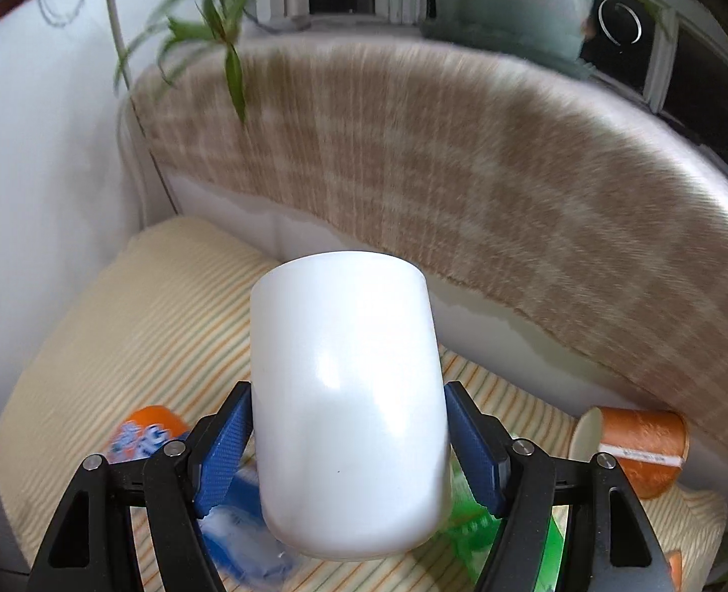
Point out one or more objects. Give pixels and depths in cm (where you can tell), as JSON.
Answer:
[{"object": "plain white cup", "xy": [348, 413], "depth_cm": 8.3}, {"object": "orange paper cup", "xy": [637, 448]}]

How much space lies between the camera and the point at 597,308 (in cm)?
13.3

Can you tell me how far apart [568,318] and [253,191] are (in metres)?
0.254

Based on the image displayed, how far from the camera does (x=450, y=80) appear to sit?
0.107 metres

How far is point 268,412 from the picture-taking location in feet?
0.297

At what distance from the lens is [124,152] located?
0.901ft

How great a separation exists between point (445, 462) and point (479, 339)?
13.5cm

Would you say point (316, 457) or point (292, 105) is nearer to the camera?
point (316, 457)

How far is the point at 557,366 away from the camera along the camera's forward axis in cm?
17.9

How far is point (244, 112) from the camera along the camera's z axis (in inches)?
7.08

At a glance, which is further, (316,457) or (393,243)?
(393,243)

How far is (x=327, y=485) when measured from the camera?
0.247 ft

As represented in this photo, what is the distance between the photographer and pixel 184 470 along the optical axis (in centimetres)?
6.1

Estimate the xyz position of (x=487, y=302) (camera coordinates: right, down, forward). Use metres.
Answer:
(0.078, 0.004, 0.186)

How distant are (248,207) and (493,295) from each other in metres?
0.230

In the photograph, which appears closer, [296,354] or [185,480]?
[185,480]

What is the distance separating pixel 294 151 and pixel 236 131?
0.193ft

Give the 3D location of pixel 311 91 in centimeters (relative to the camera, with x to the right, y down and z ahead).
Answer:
(-2.8, -11.6, 14.5)
